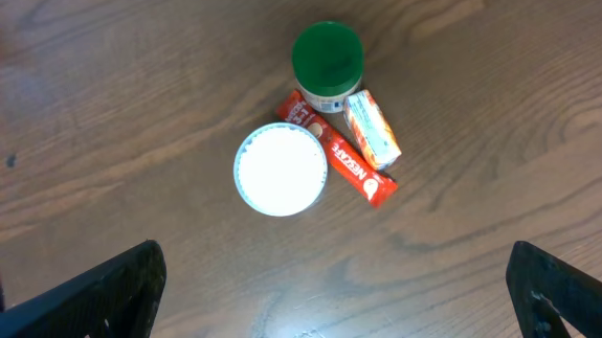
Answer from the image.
- L/R offset from the jaws to the orange packet near (x=375, y=185): right by 1.7 in
- the orange packet near (x=375, y=185) forward separation from the gripper tips along the gripper's axis: 9.2 in
